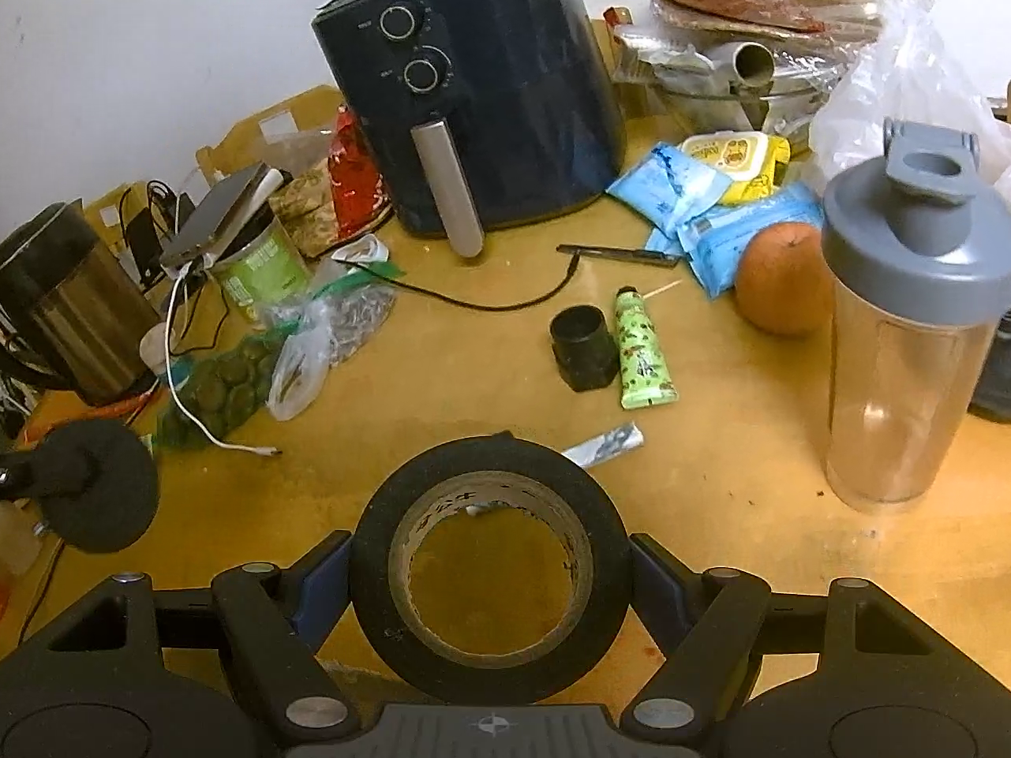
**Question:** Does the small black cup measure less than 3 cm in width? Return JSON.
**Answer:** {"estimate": false}

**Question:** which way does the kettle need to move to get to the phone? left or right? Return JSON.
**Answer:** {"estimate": "right"}

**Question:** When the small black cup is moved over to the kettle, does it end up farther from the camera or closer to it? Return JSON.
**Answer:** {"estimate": "farther"}

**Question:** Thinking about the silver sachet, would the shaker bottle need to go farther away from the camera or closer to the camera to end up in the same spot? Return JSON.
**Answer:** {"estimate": "farther"}

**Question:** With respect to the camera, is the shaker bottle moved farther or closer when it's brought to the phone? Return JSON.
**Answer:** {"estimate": "farther"}

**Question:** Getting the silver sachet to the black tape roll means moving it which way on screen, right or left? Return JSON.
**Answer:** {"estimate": "left"}

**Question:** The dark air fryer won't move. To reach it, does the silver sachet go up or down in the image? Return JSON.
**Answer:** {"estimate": "up"}

